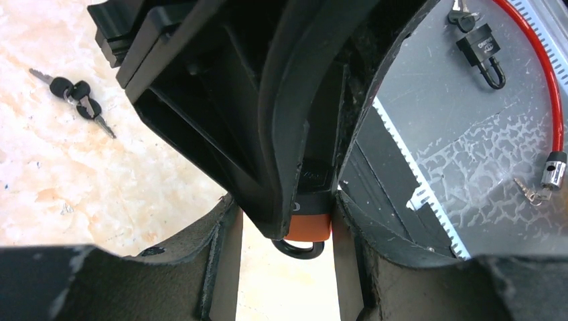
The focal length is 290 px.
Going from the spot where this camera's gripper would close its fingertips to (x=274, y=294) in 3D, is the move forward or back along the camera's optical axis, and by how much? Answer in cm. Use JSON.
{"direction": "forward", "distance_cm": 18.6}

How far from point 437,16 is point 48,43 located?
1.788ft

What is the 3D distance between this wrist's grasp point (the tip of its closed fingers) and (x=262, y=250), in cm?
21.3

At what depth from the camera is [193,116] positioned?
9.1 cm

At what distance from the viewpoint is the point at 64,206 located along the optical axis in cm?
30.4

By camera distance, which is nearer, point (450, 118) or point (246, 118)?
point (246, 118)

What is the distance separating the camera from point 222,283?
9.1 centimetres

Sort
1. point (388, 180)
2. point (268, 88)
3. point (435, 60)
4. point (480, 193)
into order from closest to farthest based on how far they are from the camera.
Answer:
point (268, 88)
point (388, 180)
point (480, 193)
point (435, 60)

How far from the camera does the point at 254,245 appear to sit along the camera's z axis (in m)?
0.340

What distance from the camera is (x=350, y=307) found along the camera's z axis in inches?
3.80

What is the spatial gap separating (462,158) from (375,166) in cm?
14.4

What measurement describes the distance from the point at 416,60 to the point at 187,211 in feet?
1.284

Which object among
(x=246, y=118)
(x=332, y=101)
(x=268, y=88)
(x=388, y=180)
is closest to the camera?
(x=268, y=88)

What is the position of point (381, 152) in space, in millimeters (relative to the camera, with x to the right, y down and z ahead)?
(127, -12, 397)

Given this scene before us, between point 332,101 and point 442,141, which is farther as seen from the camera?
point 442,141

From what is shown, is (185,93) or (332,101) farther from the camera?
(332,101)

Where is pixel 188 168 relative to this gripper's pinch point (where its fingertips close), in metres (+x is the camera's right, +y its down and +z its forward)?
(-0.118, -0.010, 0.191)

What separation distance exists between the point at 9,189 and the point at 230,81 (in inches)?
13.75

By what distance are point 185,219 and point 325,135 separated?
0.257 metres

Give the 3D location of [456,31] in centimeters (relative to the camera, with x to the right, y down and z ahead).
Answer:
(27.4, -21.1, 46.8)

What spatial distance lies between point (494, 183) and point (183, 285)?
0.496 meters

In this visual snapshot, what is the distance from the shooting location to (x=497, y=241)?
0.412m

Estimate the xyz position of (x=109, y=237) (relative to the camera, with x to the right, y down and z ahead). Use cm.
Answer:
(-19.2, 8.3, 30.8)

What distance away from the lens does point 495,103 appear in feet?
1.504

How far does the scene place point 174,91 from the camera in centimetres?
8.7

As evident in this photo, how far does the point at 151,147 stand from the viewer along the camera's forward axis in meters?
0.335

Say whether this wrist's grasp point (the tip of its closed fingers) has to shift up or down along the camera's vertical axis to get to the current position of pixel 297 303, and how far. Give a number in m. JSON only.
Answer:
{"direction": "down", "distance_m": 0.149}
